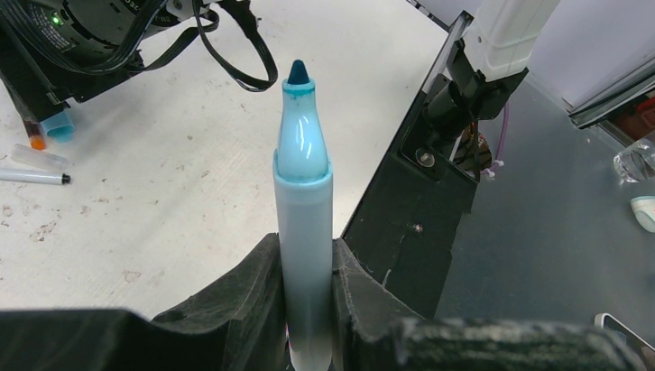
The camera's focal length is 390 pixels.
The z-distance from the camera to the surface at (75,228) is 330 millimeters.
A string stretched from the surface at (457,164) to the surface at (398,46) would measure 218 millimeters.
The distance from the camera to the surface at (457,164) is 560 millimeters.
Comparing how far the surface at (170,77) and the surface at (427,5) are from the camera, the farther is the surface at (427,5).
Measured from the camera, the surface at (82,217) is 335 millimeters away.
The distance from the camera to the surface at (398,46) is 633 millimeters.
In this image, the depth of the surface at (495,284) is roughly 491 millimeters.
